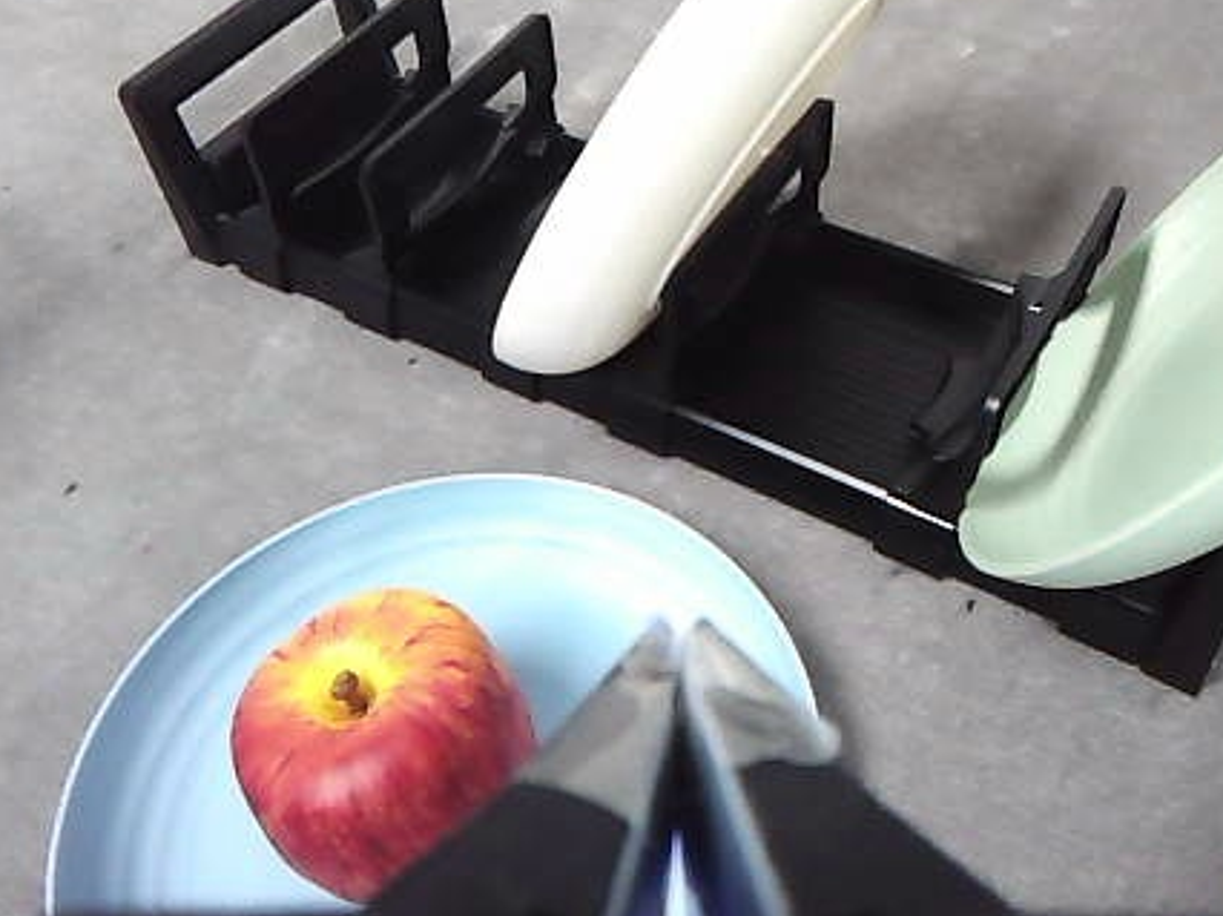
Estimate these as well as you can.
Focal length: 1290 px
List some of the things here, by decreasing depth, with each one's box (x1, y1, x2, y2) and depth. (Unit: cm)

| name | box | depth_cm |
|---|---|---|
| light blue plate | [46, 474, 815, 916] | 39.7 |
| red apple | [233, 589, 534, 902] | 29.1 |

